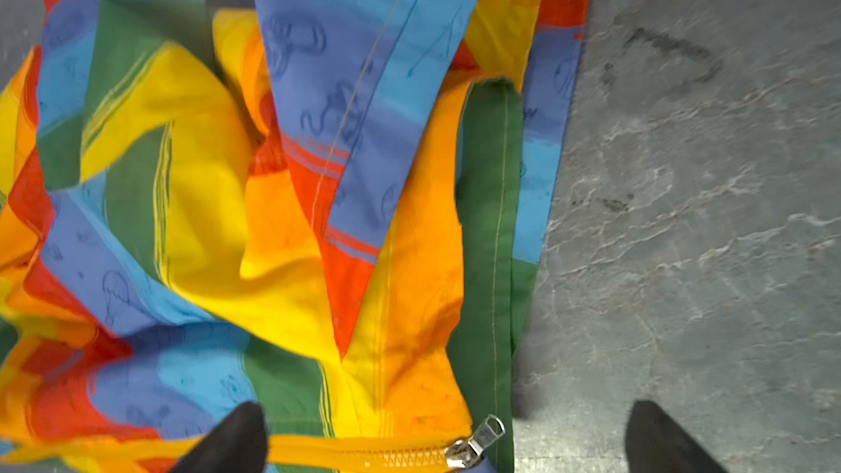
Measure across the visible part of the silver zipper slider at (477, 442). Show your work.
Physical span ≈ 3.1 cm
Endpoints: (449, 466), (503, 423)
Span in the image = √((503 − 449)² + (466 − 423)²) = 69 px
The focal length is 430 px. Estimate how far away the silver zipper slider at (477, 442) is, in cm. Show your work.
Depth = focal length × physical span / span in the image = 430 × 3.1 / 69 = 19.3 cm
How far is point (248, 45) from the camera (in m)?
0.219
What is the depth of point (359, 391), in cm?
18.4
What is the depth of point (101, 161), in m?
0.226
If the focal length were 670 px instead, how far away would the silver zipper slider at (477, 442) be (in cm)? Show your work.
Depth = focal length × physical span / span in the image = 670 × 3.1 / 69 = 30.1 cm
